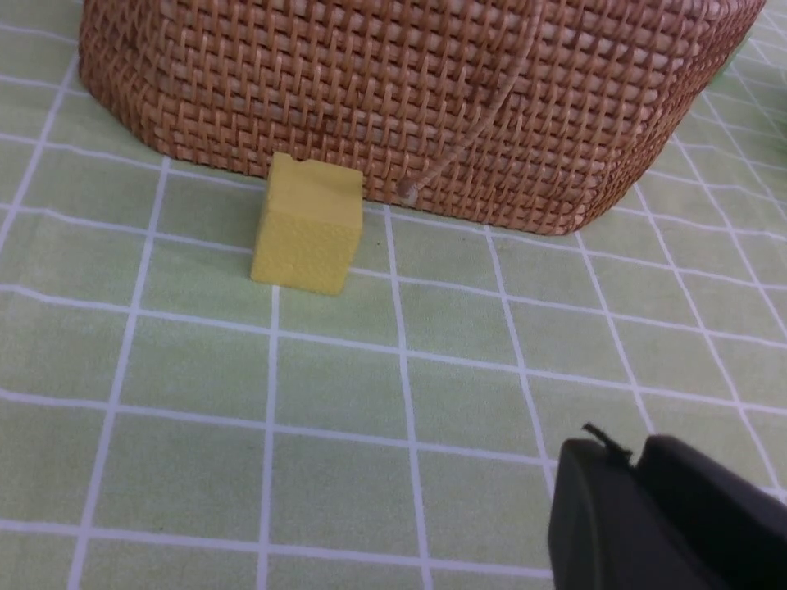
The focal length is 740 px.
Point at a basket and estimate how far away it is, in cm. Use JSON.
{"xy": [421, 83], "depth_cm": 26.4}
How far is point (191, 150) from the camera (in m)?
0.29
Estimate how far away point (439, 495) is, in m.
0.23
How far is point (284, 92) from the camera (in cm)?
26.8
